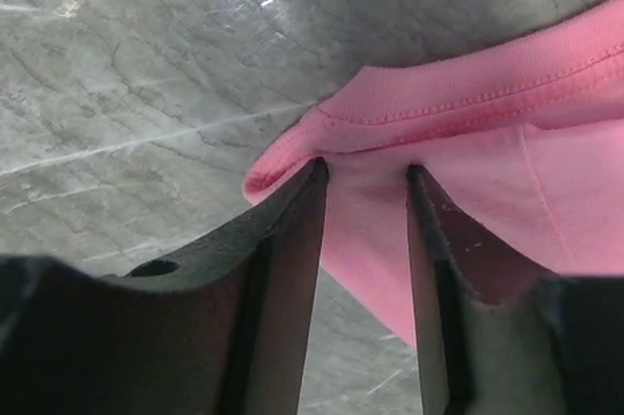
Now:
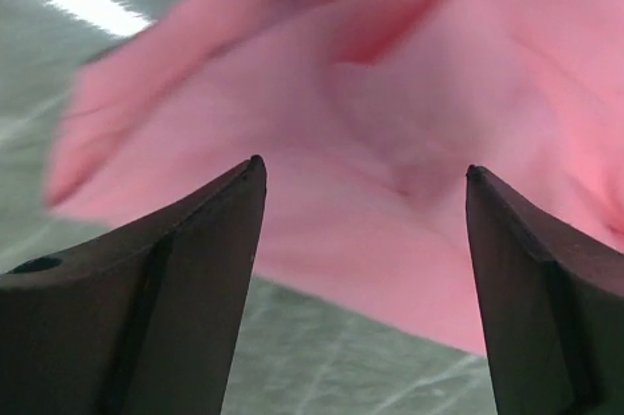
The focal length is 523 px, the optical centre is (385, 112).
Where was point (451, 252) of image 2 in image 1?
hidden
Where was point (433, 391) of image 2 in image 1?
out of view
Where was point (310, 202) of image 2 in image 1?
hidden
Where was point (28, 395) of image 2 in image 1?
on the gripper
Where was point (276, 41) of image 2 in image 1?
[583, 138]
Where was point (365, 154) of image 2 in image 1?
hidden
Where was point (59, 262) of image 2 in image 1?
on the gripper
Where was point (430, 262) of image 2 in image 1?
hidden
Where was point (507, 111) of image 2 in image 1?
out of view
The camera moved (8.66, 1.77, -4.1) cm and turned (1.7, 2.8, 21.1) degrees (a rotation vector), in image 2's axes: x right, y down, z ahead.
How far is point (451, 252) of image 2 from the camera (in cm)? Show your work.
Same point in image 1: hidden, so can't triangulate
Depth ≈ 24.8 cm
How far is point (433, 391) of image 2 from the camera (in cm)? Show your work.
Same point in image 1: out of view, so can't triangulate
Depth ≈ 29.5 cm
